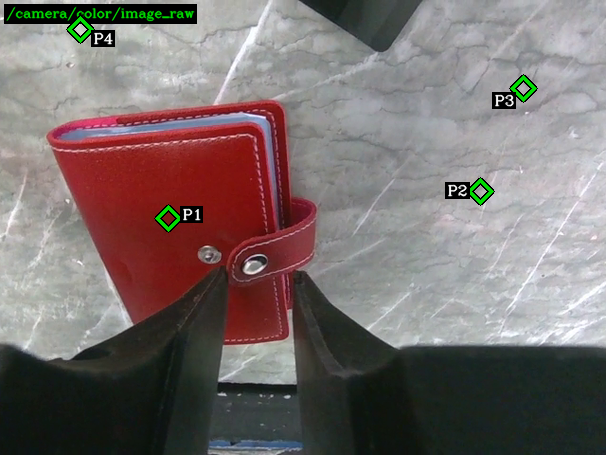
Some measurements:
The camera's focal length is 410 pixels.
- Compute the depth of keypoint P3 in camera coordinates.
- 6.0 in.
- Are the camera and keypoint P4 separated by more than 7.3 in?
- No.
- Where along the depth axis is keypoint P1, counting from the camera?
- 5.7 in.
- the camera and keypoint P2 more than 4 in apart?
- Yes.
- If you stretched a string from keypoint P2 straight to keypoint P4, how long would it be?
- 6.3 in.
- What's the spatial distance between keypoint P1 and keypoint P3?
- 5.3 in.
